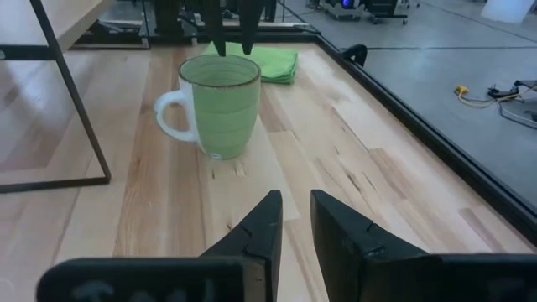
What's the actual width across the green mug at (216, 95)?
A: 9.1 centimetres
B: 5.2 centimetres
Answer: A
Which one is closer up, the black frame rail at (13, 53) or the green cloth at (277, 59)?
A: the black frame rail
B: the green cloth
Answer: A
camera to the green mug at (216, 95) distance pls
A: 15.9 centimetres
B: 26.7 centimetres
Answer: B
